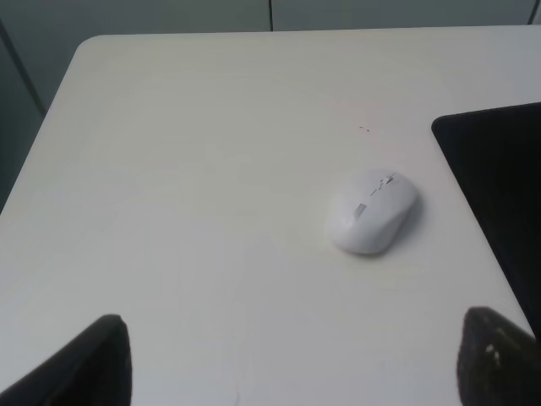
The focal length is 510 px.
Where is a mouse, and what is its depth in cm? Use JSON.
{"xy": [372, 211], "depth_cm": 46.0}
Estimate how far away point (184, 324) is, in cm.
41.4
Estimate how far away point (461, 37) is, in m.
0.655
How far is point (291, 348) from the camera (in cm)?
39.8
